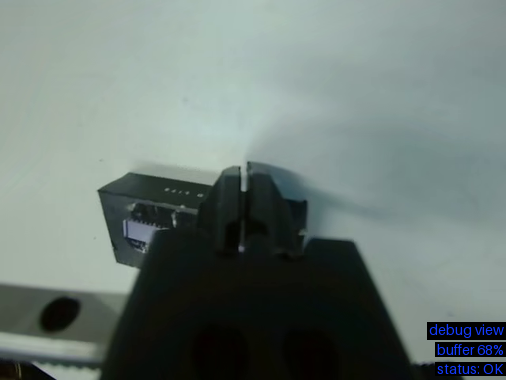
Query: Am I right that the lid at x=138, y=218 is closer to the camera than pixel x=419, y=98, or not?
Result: no
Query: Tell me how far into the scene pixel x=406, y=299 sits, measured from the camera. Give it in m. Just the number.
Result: 0.136
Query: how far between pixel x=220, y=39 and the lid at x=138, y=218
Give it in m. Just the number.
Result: 0.103
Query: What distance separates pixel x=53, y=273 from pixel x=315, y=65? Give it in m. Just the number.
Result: 0.333
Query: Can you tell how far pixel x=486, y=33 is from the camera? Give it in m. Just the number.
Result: 0.080
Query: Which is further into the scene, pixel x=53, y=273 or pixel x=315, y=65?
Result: pixel x=53, y=273
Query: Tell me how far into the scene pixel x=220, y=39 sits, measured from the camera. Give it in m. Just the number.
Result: 0.110
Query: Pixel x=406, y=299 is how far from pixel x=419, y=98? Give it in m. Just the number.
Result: 0.112
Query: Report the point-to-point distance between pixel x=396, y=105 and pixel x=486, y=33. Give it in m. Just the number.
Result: 0.038
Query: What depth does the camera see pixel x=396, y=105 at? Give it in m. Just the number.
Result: 0.100
